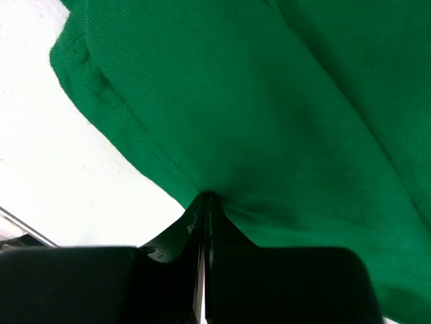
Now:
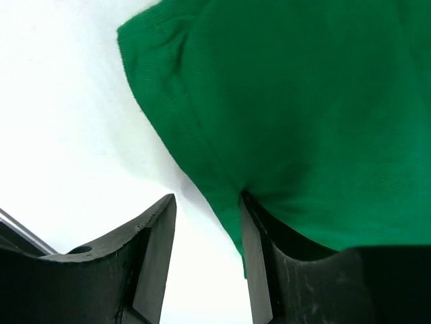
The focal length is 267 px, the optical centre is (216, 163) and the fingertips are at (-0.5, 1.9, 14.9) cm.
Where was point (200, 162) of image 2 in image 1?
[157, 166]
